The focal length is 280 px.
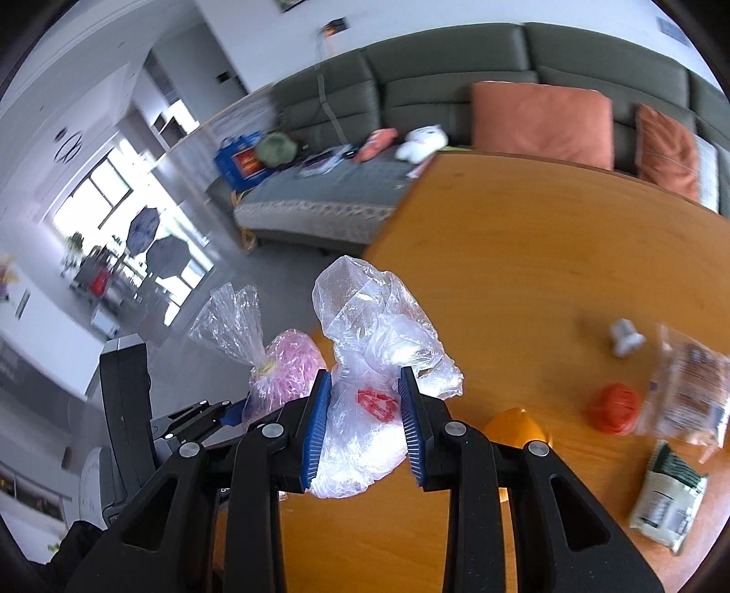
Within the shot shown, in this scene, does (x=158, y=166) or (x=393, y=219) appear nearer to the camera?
(x=393, y=219)

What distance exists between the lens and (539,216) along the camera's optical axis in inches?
12.18

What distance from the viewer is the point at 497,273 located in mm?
286

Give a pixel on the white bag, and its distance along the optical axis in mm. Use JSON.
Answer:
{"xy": [370, 411], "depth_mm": 107}

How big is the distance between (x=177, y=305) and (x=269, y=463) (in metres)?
2.544

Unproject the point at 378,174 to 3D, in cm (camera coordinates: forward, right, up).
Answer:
(103.3, 5.3, 53.5)

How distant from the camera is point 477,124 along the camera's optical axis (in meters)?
0.837

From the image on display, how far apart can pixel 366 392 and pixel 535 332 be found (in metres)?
0.204

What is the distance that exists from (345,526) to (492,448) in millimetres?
204

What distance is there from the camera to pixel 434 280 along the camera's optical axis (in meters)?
0.312

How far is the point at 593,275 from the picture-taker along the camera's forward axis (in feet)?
0.774

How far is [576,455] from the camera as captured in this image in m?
0.157

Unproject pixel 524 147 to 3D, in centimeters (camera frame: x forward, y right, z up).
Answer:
(75.8, 56.7, 57.4)

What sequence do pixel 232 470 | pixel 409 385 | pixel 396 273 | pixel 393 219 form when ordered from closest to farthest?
1. pixel 232 470
2. pixel 409 385
3. pixel 396 273
4. pixel 393 219

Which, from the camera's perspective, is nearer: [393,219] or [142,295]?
[393,219]

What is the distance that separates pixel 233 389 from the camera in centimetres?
124.2

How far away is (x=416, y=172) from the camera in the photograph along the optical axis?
3.061 feet

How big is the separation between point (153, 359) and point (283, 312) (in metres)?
1.343
